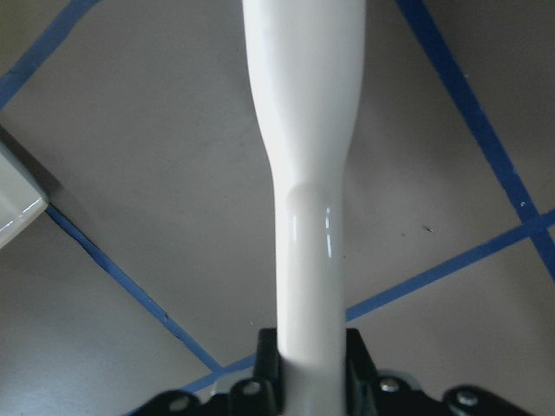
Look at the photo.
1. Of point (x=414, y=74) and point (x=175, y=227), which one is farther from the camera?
point (x=175, y=227)
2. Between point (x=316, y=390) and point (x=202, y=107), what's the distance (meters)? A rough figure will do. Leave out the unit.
0.15
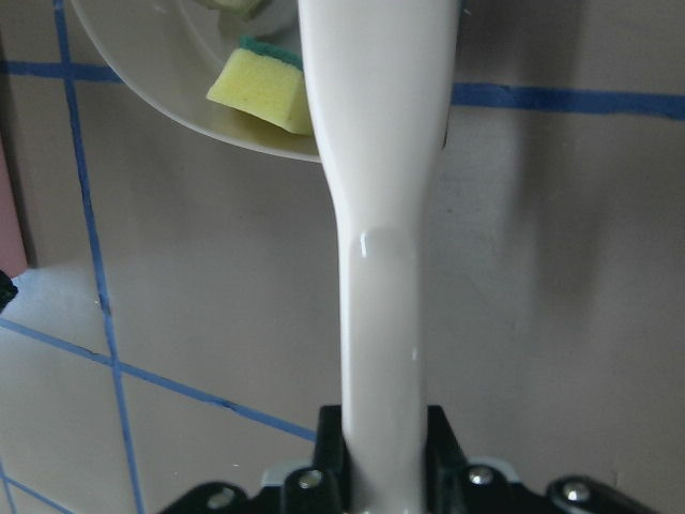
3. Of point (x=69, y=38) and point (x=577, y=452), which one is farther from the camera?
point (x=69, y=38)
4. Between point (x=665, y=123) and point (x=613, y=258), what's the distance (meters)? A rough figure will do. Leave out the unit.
0.06
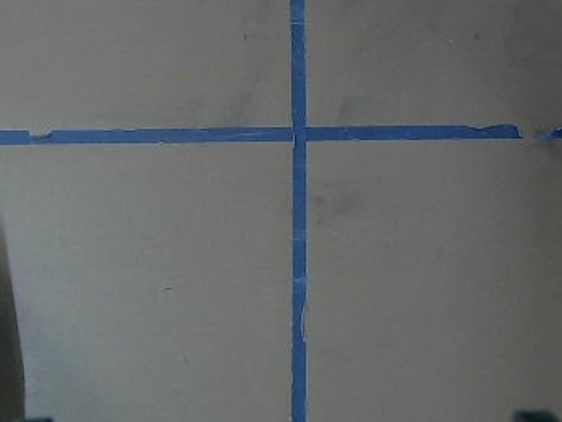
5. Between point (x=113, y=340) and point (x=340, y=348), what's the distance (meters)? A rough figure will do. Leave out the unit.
0.16
